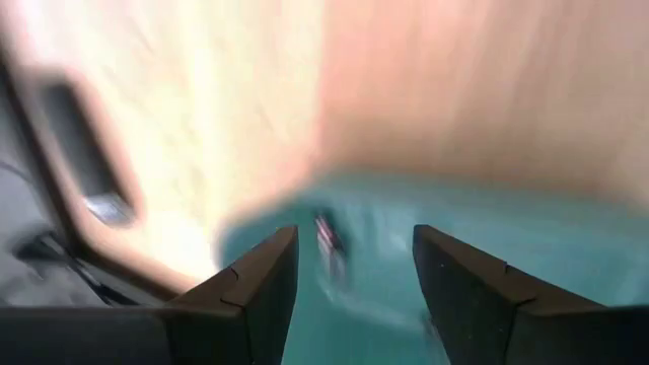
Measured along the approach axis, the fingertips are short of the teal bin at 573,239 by 1.8 inches.
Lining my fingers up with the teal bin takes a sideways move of 4.4 inches right.
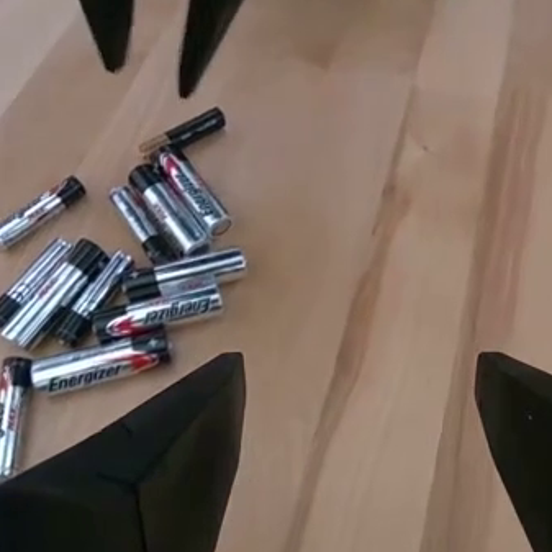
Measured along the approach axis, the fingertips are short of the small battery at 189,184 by 5.4 inches.
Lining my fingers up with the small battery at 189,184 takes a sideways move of 2.6 inches left.
